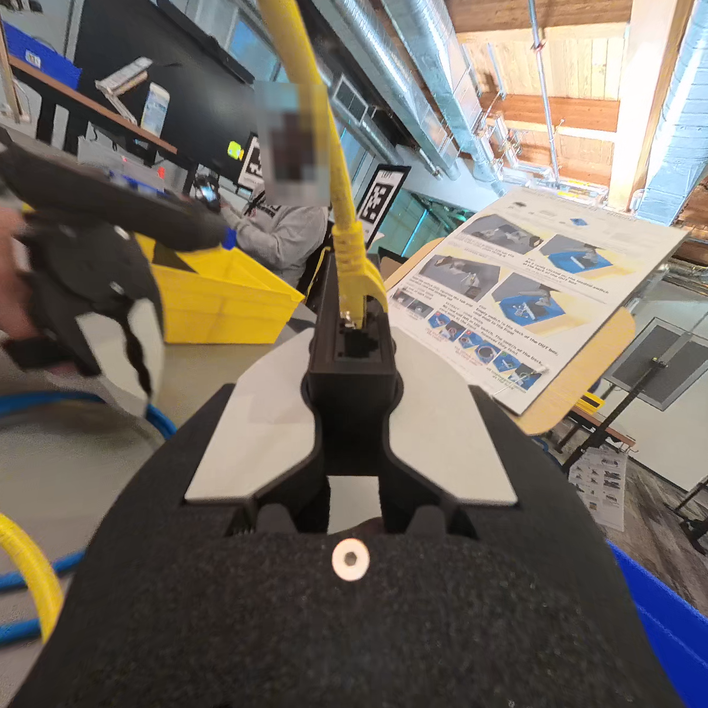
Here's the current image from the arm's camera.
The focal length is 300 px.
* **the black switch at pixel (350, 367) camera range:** 83 millimetres
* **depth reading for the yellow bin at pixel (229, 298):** 396 millimetres
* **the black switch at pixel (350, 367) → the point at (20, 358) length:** 236 millimetres
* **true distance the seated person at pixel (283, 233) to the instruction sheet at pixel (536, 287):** 1018 millimetres
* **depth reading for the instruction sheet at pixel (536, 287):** 444 millimetres
